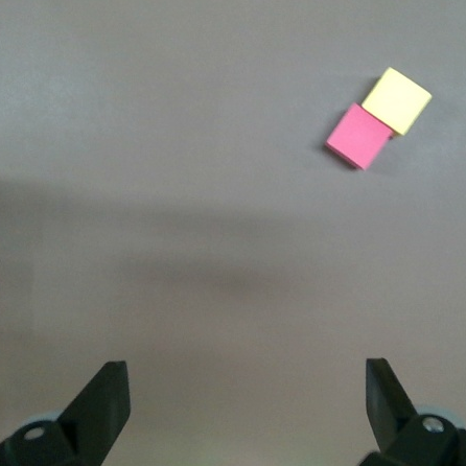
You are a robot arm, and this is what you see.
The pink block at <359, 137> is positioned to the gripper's right.
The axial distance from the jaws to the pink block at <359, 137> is 36 cm.
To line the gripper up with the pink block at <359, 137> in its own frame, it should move 12 cm to the right and 12 cm up.
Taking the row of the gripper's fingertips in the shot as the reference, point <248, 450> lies below it.
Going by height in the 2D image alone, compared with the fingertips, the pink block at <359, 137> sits higher.
